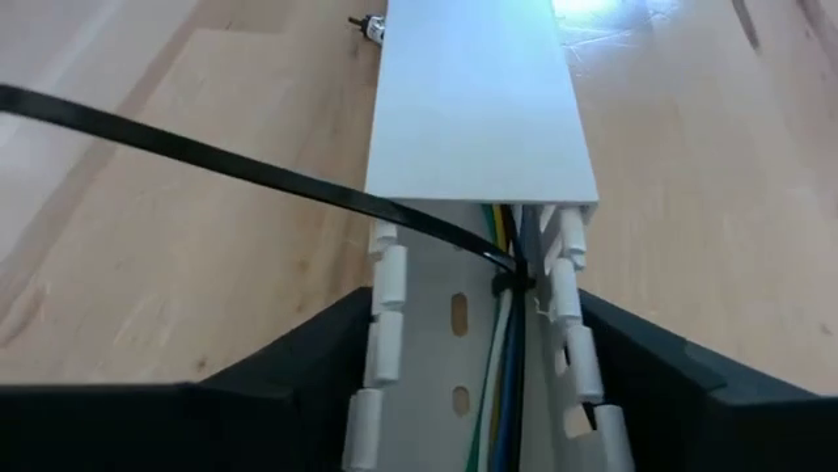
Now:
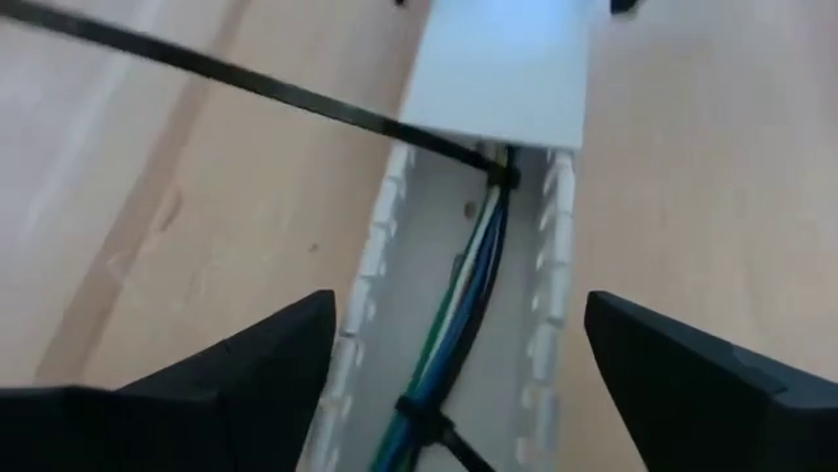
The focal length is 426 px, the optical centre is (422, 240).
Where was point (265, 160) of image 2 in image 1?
[156, 245]
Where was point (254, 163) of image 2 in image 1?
[143, 248]
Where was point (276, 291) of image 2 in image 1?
hidden
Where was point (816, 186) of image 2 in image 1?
[811, 253]
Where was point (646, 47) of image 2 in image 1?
[604, 102]
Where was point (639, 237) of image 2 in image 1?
hidden
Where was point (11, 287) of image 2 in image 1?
out of view
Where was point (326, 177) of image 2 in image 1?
[229, 264]
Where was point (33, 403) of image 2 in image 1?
on the gripper
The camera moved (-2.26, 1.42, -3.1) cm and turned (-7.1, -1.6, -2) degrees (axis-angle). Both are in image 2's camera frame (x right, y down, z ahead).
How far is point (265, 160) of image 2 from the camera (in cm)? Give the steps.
In image 1: (156, 245)
Lens distortion: small
Corrected for the turn = (156, 245) rotated by (7.1, 1.6, 2) degrees = (171, 183)
Disparity in x = 171 − 265 = -94 px
Pixels from centre = 171 − 422 = -251 px
Depth = (focal length × move right − pixels from centre × move ahead) / disparity = (426 × (-2.26) − (-251) × (-3.1)) / (-94) = (-962.76 − 778.1) / (-94) = -1740.86 / (-94) = 18.5 cm
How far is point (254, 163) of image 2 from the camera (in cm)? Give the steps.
In image 1: (143, 248)
Lens distortion: small
Corrected for the turn = (143, 248) rotated by (7.1, 1.6, 2) degrees = (159, 186)
Disparity in x = 159 − 254 = -95 px
Pixels from centre = 159 − 422 = -263 px
Depth = (focal length × move right − pixels from centre × move ahead) / disparity = (426 × (-2.26) − (-263) × (-3.1)) / (-95) = (-962.76 − 815.3) / (-95) = -1778.06 / (-95) = 18.7 cm
